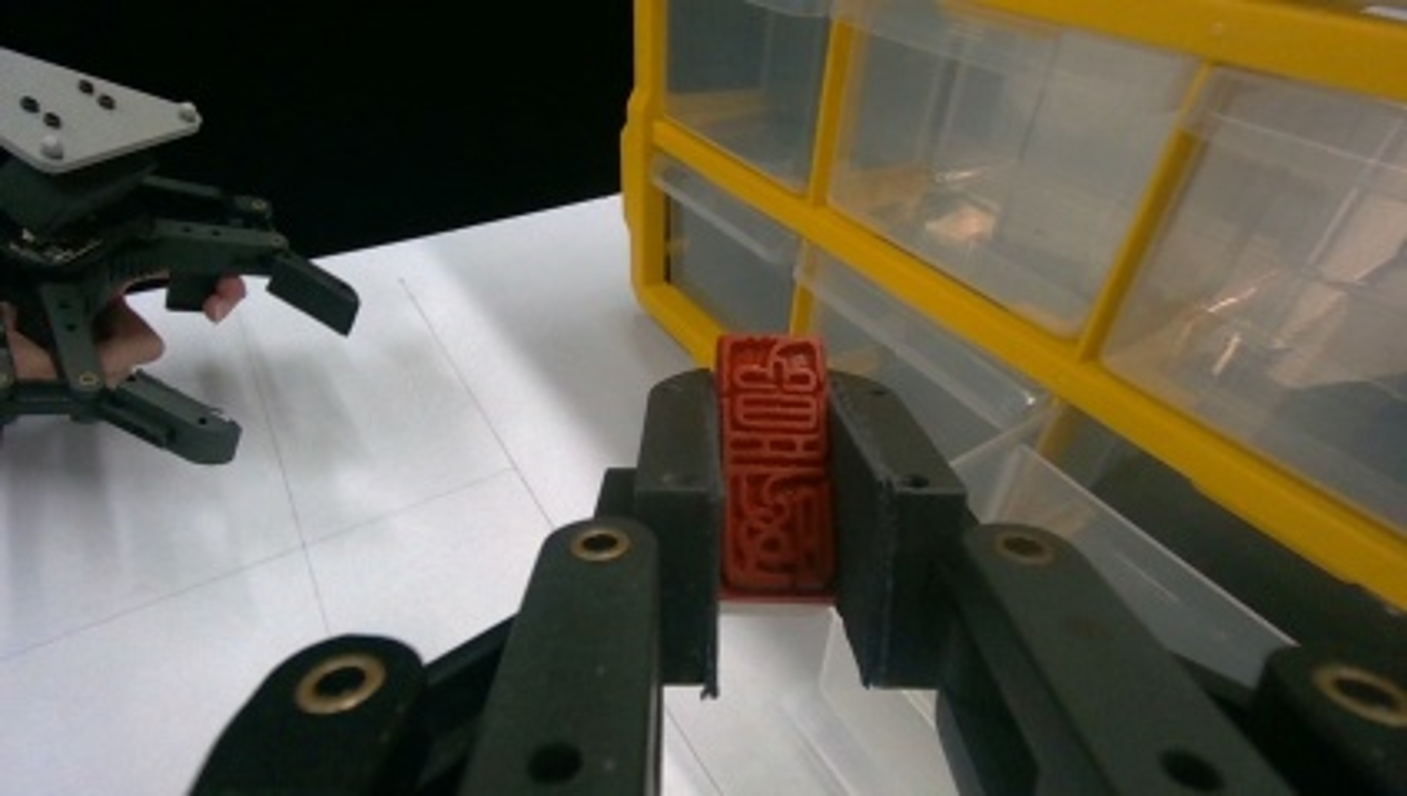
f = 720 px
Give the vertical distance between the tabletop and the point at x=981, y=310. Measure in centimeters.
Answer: 12.0 cm
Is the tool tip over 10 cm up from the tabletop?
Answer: yes
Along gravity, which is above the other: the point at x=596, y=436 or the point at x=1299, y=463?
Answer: the point at x=1299, y=463
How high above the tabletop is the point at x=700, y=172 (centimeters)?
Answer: 10.7 cm
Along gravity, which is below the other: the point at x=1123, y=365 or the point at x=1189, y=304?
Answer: the point at x=1123, y=365
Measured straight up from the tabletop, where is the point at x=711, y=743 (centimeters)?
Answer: 0.0 cm
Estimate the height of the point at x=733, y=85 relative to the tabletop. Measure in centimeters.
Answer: 15.0 cm
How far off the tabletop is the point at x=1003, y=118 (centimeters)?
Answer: 17.5 cm
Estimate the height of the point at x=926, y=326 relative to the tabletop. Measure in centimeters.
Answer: 10.4 cm
